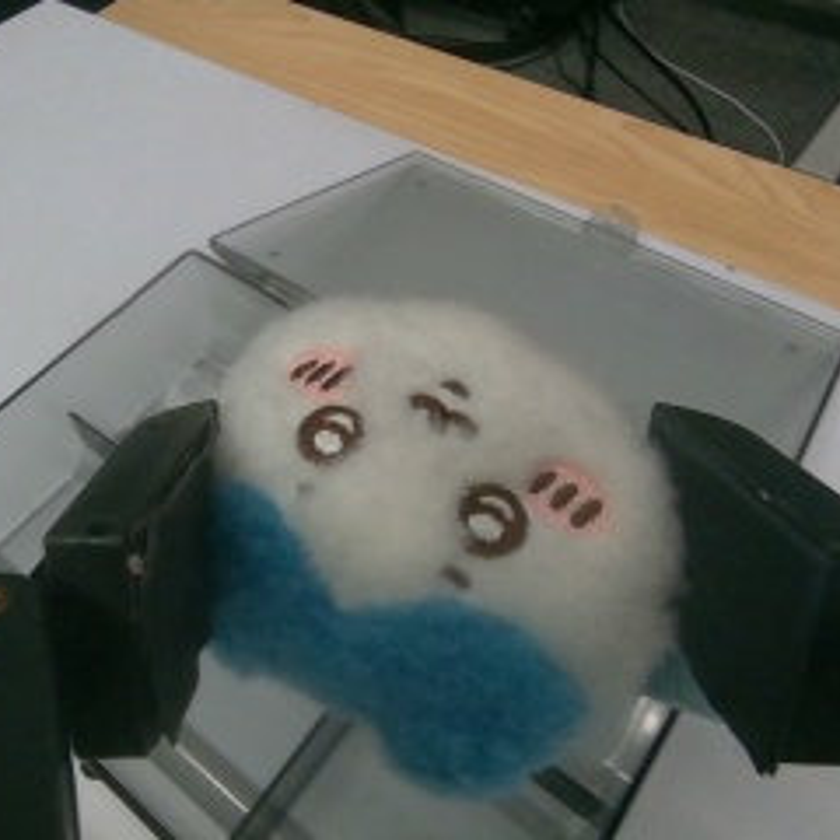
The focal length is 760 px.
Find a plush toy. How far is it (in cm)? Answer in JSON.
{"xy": [446, 523], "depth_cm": 7.1}
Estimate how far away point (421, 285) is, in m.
0.281
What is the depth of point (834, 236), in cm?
32.0
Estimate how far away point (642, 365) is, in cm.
26.0
